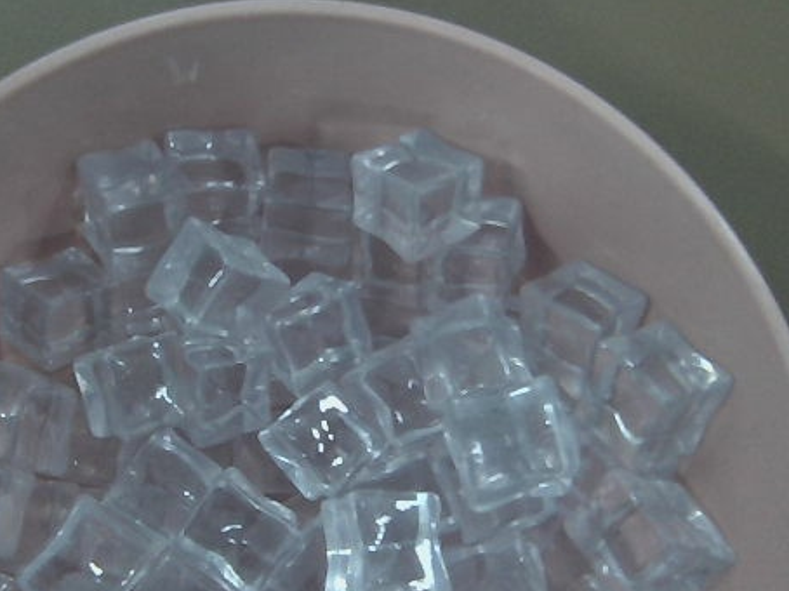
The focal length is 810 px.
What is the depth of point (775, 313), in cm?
15.7
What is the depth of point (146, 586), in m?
0.186
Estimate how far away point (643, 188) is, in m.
0.167
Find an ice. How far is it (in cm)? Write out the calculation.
Location: (417, 185)
Edges: (417, 131), (417, 259)
Apparent size = 259 - 131 = 128 px
Real size ≈ 3.1 cm
Distance from the camera = focal length × real size / apparent size = 810 × 3.1 / 128 = 19.6 cm
